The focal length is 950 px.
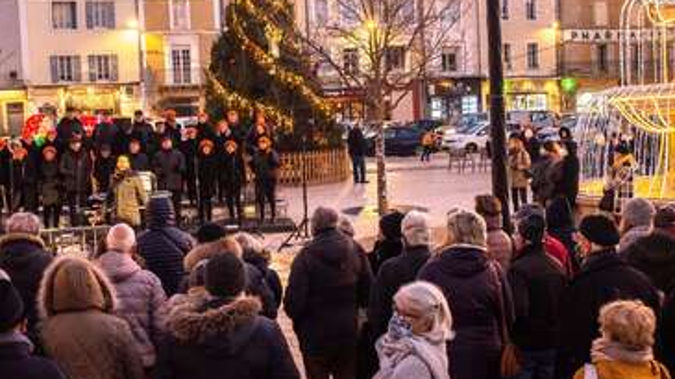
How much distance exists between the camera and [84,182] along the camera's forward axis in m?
15.4

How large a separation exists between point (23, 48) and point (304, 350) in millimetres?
47905

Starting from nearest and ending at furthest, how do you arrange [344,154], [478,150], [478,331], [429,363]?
1. [429,363]
2. [478,331]
3. [344,154]
4. [478,150]

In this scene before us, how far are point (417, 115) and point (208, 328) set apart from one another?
52480 mm

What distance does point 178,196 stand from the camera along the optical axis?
1559cm

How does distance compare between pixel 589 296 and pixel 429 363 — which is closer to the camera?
pixel 429 363

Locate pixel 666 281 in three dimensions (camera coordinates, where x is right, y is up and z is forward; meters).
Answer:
(2.08, -0.58, 6.10)

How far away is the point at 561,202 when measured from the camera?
720cm

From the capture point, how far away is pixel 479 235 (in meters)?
5.39

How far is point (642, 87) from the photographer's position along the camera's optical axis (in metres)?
14.3

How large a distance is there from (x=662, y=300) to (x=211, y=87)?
857 inches

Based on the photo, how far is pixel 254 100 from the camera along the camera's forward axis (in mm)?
25998

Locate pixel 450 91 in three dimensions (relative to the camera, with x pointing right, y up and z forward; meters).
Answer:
(6.77, 5.91, 57.23)

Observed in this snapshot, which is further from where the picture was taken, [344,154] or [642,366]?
[344,154]

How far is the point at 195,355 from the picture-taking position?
413cm

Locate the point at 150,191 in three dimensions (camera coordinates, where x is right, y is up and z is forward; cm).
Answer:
(-297, -3, 1490)

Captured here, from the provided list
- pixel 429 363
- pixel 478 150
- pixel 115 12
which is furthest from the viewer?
pixel 115 12

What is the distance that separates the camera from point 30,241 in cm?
599

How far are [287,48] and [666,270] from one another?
21284 millimetres

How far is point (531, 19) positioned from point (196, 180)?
154 ft

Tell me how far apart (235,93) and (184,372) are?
22358 mm

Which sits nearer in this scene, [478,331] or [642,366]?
[642,366]

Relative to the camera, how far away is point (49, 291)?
4.49 metres
